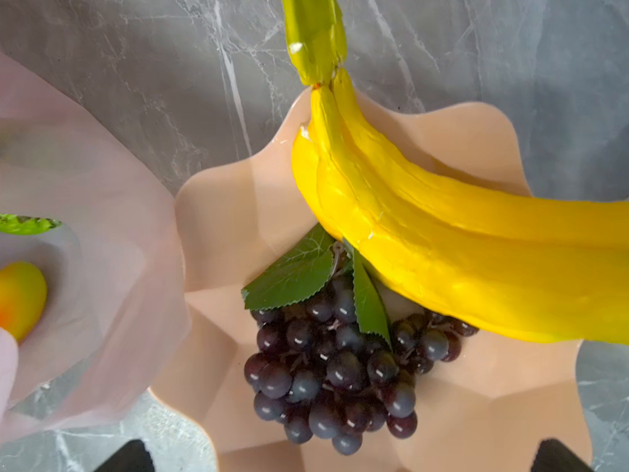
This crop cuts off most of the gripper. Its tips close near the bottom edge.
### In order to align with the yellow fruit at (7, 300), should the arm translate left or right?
Pretty sure it's left.

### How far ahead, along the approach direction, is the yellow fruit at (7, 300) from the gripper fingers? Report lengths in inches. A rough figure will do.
Around 6in forward.

